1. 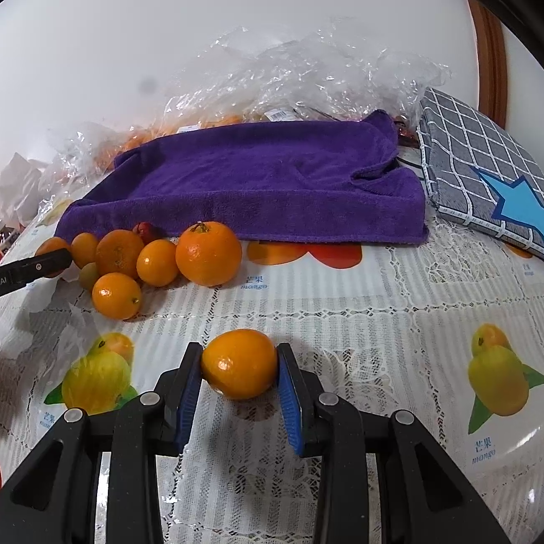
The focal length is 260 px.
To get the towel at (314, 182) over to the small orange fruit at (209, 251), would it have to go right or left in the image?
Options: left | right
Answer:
left
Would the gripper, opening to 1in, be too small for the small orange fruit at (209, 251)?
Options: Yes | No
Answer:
Yes
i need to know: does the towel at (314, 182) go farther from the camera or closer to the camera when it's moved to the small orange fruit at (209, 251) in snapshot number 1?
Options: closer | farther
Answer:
closer
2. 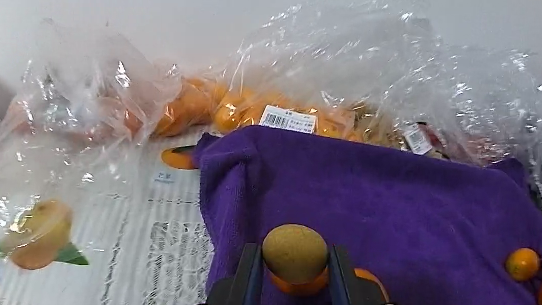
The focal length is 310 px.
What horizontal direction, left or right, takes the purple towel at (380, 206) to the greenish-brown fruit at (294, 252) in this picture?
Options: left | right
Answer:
left
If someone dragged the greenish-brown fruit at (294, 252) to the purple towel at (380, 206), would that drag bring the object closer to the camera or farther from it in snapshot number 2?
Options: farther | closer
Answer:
farther
